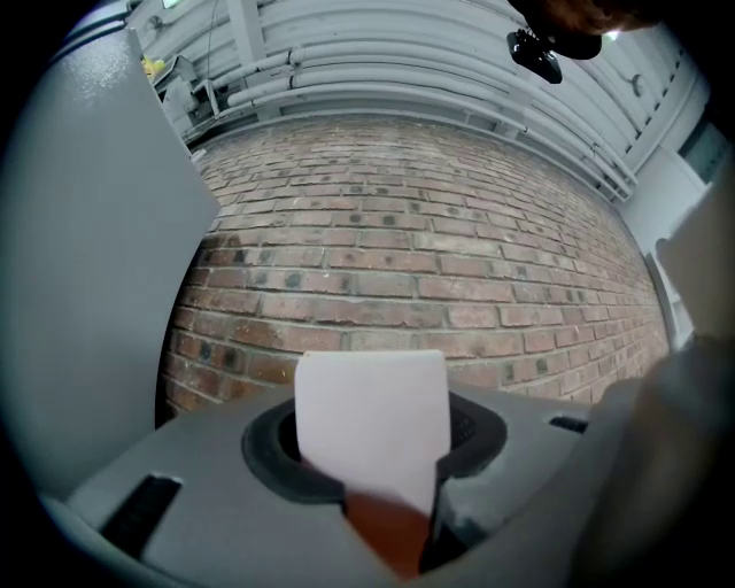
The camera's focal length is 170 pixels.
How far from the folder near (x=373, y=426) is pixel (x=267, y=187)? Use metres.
0.658 m.
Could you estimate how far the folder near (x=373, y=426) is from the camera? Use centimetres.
6.9 cm.
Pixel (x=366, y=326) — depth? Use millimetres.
307 mm.
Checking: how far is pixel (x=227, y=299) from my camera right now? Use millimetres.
319 mm.
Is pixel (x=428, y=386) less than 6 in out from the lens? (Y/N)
Y.
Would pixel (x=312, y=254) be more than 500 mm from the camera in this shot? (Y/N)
N.
